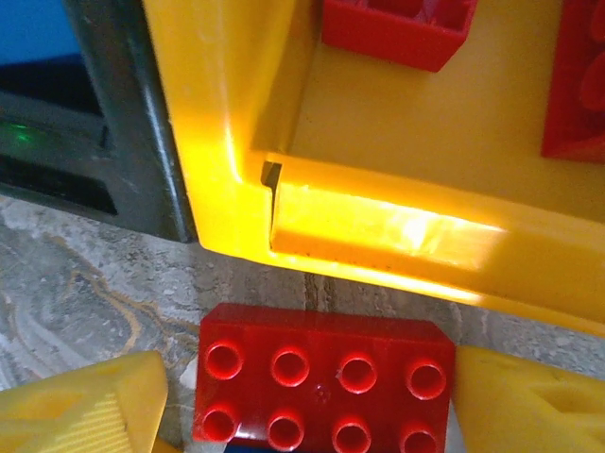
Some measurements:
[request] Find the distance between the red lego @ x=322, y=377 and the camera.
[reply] about 9.0 cm
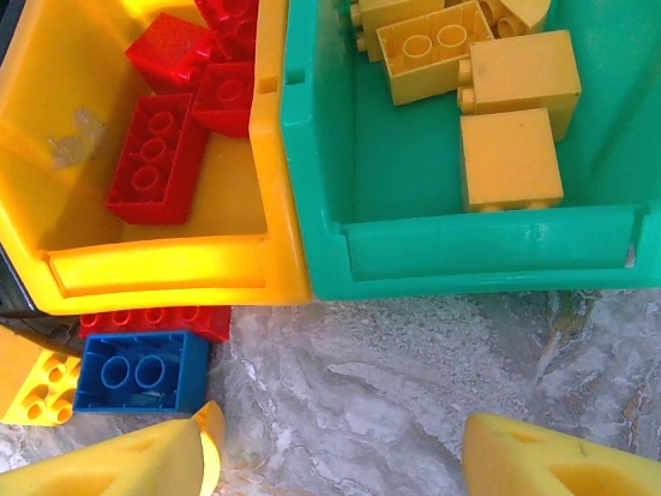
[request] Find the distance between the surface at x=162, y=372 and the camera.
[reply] about 18.3 cm
